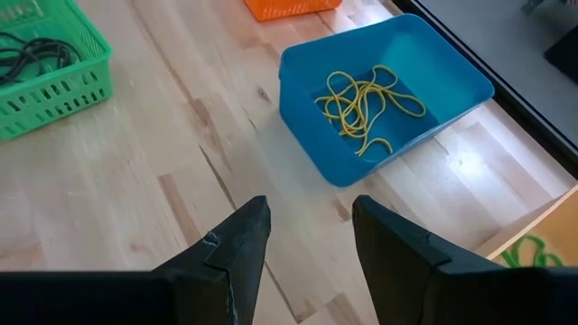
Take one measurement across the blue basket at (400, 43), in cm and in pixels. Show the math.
Real span ≈ 19.0 cm
Edge pixels: (292, 133), (445, 40)
Apparent span = sqrt((445 - 292)^2 + (133 - 40)^2) = 179 px
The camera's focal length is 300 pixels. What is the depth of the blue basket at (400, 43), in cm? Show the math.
Distance = focal length * real span / apparent span = 300 * 19.0 / 179 = 31.8 cm
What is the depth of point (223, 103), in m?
0.295
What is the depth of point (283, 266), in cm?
23.0
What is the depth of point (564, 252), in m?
0.272
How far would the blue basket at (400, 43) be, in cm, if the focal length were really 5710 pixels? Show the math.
Distance = focal length * real span / apparent span = 5710 * 19.0 / 179 = 606.1 cm
